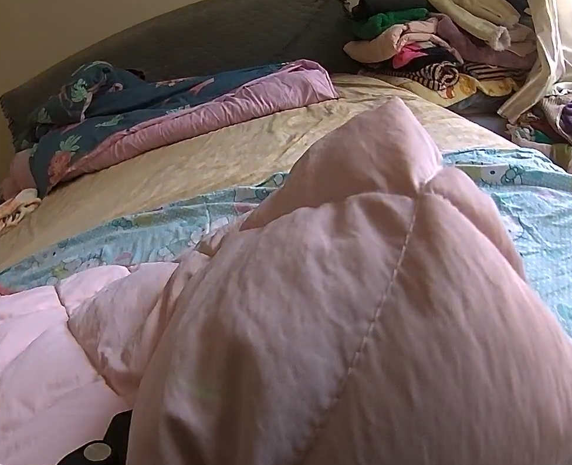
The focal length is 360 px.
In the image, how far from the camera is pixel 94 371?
12.3cm

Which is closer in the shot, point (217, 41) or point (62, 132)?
point (62, 132)

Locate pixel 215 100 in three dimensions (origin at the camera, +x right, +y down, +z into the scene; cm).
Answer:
(-23.0, -47.6, 120.5)

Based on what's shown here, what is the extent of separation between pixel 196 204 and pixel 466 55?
1419mm

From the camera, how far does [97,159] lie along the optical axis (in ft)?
3.805

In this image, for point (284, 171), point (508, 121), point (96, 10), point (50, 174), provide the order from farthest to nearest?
point (96, 10) → point (508, 121) → point (50, 174) → point (284, 171)

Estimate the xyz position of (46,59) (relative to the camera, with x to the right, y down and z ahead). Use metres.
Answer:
(-1.431, -1.202, 1.740)

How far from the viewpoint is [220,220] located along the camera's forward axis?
1.761 ft

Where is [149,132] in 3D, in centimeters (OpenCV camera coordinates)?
(-45.2, -35.9, 115.6)

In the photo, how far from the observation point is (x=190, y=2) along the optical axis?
176.2cm

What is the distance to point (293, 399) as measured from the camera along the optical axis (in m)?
0.051

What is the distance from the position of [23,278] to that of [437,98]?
1525 mm

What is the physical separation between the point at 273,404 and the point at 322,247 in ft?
0.101

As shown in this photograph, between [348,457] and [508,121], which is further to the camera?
[508,121]

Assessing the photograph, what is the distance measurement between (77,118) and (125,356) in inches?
59.78

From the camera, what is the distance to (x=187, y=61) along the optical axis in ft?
5.694

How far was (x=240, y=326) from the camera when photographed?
0.060 m

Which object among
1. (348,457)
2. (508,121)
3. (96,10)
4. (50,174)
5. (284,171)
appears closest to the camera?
(348,457)

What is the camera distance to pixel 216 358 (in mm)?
59

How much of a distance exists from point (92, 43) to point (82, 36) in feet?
0.299

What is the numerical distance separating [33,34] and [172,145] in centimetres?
162.7

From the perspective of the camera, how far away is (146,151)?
3.942 feet
